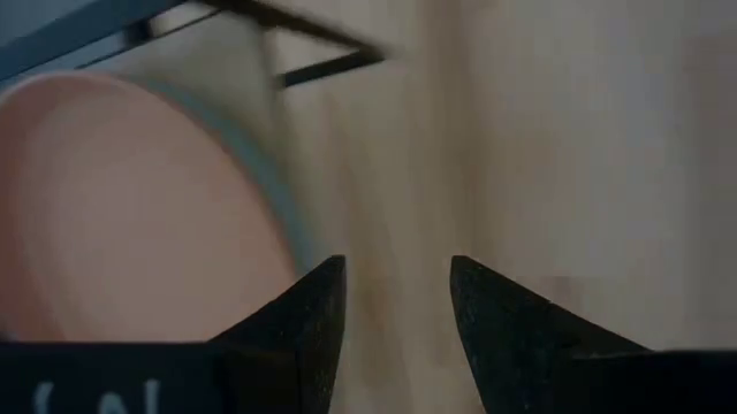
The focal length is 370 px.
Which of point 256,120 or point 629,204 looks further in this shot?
point 629,204

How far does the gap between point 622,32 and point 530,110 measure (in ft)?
0.201

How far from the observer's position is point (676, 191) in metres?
0.214

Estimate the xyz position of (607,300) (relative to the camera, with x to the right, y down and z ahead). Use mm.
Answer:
(154, 58, 241)

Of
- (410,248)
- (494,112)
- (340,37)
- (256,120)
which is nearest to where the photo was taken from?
(256,120)

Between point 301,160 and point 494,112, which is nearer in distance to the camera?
point 494,112

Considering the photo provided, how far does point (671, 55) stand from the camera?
201 mm

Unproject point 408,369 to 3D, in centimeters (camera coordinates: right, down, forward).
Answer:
(3.1, 13.3, 31.3)

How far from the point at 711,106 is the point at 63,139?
338 millimetres

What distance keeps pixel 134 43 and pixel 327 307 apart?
153 mm

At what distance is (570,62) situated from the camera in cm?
21.9

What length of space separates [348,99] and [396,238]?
11.1 cm

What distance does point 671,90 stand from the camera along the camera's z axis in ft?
0.670

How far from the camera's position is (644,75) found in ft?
0.679

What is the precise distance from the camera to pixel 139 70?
154 millimetres

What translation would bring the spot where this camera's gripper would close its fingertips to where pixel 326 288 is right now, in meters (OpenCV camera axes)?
(-0.020, -0.002, -0.028)

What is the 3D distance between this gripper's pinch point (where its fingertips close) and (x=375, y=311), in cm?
21.2

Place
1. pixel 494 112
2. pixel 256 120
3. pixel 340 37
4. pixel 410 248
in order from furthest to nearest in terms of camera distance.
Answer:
pixel 410 248
pixel 494 112
pixel 340 37
pixel 256 120

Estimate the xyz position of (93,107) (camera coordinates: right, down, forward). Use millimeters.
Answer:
(-126, -47, 168)

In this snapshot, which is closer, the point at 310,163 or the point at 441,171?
the point at 441,171

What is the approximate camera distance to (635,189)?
221mm

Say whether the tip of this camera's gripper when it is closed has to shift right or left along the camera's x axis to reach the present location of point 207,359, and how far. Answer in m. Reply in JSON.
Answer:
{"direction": "left", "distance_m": 0.026}

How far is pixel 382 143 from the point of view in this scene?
0.275 metres

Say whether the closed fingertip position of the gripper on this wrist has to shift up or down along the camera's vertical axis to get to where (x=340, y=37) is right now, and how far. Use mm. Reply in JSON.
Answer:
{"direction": "up", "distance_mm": 114}

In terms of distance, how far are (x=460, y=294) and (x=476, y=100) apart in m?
0.180

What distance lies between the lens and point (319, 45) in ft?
0.904

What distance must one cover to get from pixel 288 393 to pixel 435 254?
23.4cm
